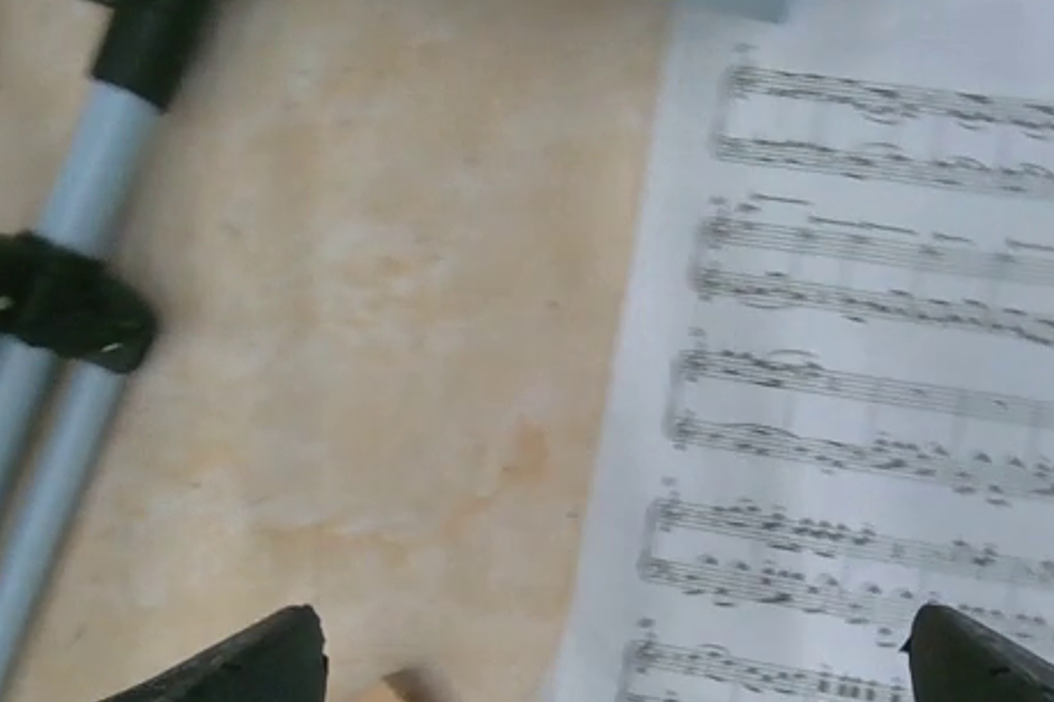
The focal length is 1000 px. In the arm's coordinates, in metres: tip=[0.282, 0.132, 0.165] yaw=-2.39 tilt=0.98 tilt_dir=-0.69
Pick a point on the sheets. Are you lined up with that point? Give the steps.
Sheets: at (1025, 482)
Going straight down, the gripper lands at: (715, 605)
Error right in the image ≈ 0.089 m
Error up in the image ≈ 0.036 m
Image right, in the arm's axes = (cos(yaw), sin(yaw)) = (cos(-2.39), sin(-2.39)) = (-0.731, -0.683)
Image up, in the arm's axes = (-sin(yaw), cos(yaw)) = (0.683, -0.731)
Move = error right × image right + error up × image up = 0.089 × (-0.731, -0.683) + 0.036 × (0.683, -0.731) = (-0.040, -0.087) m
Target = tip + move = (0.282, 0.132) + (-0.040, -0.087) = (0.242, 0.045) m
Length of the move = √((-0.040)² + (-0.087)²) = 0.096 m
Lined up (within 0.02 m)? 0.096 ≥ 0.02, so no
